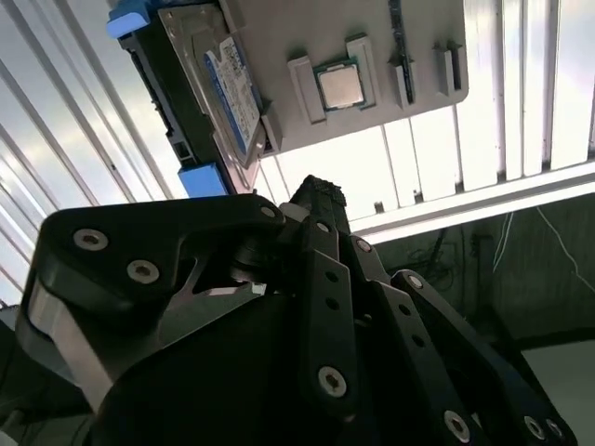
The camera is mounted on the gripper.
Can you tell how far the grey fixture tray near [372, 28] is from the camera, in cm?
about 28.0 cm
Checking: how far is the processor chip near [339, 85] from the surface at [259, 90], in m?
about 0.066 m
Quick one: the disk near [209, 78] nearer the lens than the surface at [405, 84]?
yes
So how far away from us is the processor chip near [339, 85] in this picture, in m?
about 0.296 m
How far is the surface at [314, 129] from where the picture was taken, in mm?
about 325 mm
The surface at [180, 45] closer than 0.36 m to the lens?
yes
